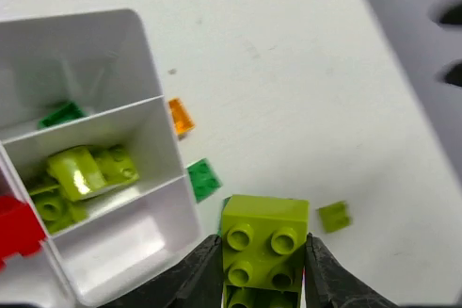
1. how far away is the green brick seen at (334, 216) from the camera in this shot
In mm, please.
438 millimetres
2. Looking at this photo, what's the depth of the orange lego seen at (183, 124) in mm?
350 millimetres
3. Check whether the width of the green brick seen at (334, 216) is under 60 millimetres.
yep
